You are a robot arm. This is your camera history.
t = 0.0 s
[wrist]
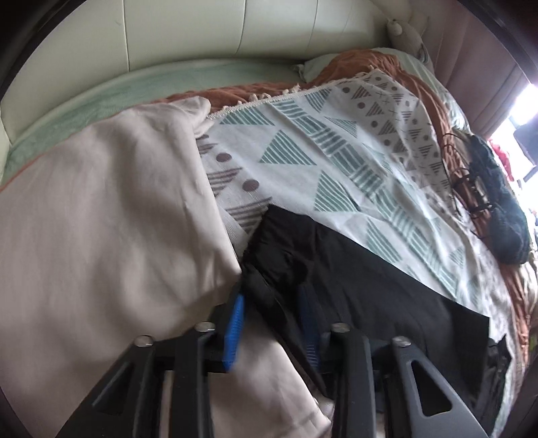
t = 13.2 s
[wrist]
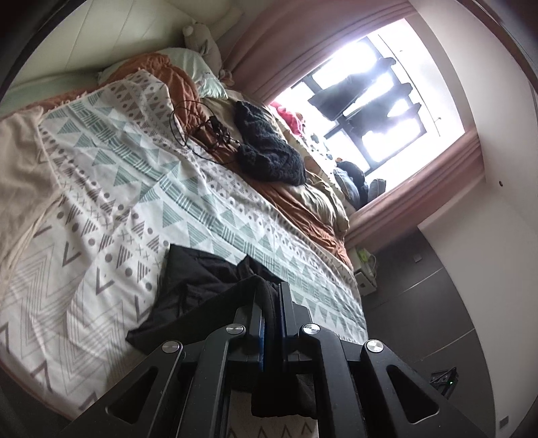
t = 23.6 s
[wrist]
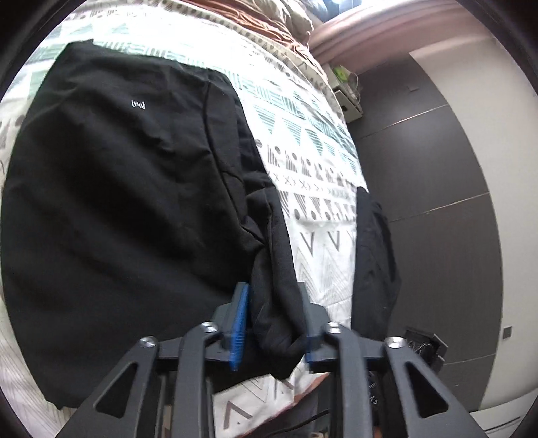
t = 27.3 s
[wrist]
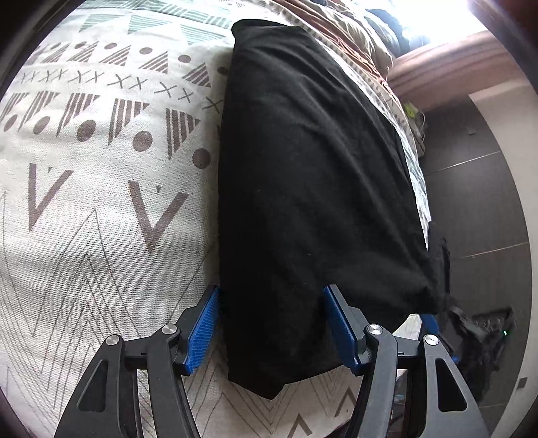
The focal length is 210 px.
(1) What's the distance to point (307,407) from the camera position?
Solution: 5.6 inches.
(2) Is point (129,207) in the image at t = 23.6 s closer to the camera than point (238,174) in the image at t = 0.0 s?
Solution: Yes.
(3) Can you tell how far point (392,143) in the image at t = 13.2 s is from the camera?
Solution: 87.2 inches.
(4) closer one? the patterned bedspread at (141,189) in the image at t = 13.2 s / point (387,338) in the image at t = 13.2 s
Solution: The patterned bedspread at (141,189) in the image at t = 13.2 s.
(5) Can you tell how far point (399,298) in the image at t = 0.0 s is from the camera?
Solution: 6.5 inches.
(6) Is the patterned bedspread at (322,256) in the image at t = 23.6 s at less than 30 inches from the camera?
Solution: Yes.
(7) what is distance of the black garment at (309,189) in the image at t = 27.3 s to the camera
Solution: 4.9 inches.
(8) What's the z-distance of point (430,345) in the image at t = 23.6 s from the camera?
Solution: 5.7 inches.
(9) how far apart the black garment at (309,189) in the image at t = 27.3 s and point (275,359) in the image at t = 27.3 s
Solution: 4.0 inches.
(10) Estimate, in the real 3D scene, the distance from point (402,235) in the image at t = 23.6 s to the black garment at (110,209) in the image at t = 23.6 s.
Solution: 60.2 inches.
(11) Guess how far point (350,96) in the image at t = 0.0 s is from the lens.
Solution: 12.1 inches.
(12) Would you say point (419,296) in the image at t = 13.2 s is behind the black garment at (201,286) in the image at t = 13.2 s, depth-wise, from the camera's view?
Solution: Yes.
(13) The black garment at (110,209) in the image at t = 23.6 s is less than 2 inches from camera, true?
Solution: No.
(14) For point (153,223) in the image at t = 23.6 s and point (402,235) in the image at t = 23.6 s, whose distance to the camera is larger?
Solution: Point (402,235) in the image at t = 23.6 s.
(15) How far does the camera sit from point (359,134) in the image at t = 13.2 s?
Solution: 75.5 inches.
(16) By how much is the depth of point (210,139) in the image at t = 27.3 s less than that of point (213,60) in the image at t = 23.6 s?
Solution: 5.7 inches.
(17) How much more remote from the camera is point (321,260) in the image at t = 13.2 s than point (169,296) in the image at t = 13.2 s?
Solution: 26.5 inches.
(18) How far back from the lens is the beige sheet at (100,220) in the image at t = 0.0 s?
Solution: 3.9 inches.
